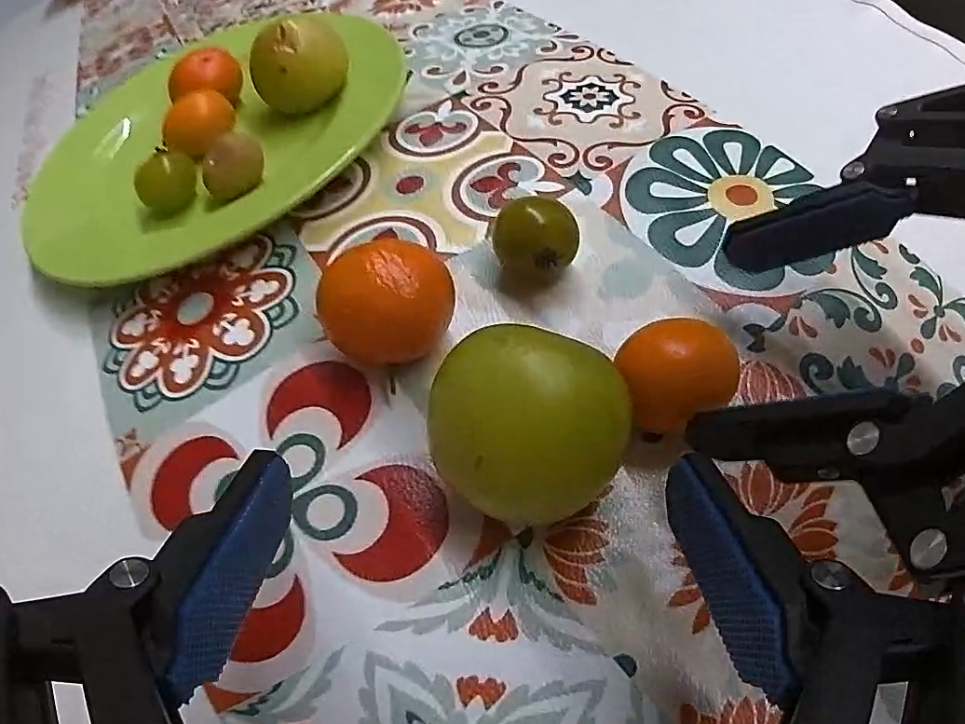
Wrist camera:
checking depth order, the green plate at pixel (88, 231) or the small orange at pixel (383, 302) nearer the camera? The small orange
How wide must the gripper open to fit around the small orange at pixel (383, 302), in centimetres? About 3.9 centimetres
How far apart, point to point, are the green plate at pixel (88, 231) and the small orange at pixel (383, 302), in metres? About 0.176 metres
